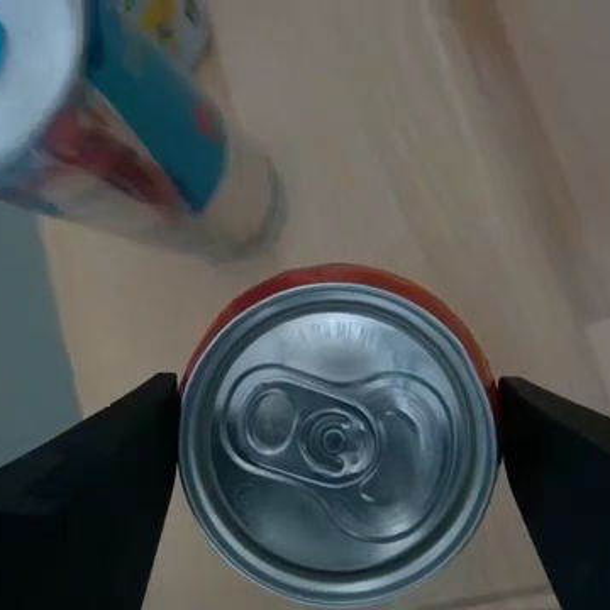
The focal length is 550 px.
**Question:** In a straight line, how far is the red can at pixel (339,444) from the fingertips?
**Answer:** 1.4 cm.

